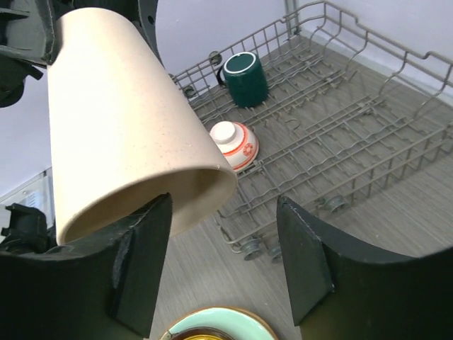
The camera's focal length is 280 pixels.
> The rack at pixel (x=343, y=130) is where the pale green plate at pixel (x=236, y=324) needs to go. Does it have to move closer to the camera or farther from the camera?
Farther.
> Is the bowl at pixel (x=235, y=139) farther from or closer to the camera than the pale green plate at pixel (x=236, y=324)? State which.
Farther.
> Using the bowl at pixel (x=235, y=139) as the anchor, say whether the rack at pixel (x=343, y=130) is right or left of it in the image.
Right.
